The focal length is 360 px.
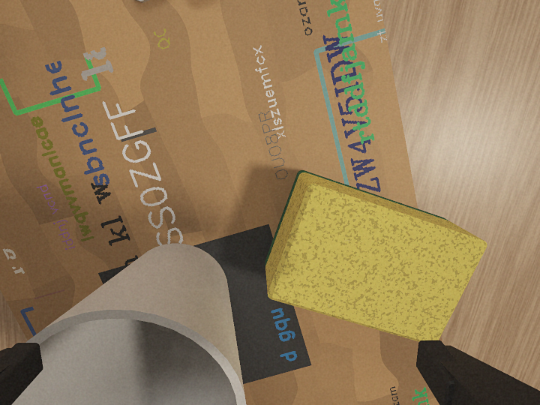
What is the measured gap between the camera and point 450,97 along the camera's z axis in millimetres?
178

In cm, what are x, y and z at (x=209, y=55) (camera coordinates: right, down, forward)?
(-2.8, -6.9, 16.8)

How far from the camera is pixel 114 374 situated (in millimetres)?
162

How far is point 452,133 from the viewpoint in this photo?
18.3 centimetres

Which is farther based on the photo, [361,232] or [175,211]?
[175,211]

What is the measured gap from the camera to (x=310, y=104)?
0.576 feet

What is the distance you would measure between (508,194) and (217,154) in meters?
0.16

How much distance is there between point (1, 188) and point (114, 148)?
0.06 meters

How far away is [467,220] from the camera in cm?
19.5

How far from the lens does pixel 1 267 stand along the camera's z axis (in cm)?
18.9

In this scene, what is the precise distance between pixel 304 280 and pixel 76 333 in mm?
96

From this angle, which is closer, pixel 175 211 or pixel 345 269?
pixel 345 269

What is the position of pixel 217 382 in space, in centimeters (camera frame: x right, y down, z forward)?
(-2.3, 7.8, 15.4)

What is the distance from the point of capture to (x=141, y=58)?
0.547ft

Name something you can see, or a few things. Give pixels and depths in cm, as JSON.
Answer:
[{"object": "cup", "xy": [142, 348], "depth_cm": 18.3}, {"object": "sponge", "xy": [369, 259], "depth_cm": 15.6}]

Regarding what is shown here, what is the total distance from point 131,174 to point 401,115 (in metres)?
0.14

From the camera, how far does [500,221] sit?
19.6cm

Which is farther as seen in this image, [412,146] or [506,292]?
[506,292]
